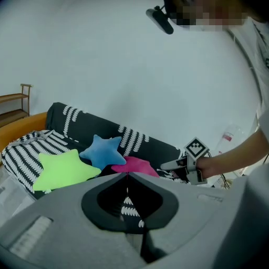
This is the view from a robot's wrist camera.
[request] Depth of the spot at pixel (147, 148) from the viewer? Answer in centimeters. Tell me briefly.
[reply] Roughly 77.8 cm.
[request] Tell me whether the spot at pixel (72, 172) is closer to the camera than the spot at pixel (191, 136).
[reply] Yes
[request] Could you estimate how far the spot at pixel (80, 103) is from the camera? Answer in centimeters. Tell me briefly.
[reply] 65.7 cm or so.
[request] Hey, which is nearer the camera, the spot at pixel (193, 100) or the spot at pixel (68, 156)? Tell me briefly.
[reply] The spot at pixel (68, 156) sits closer.
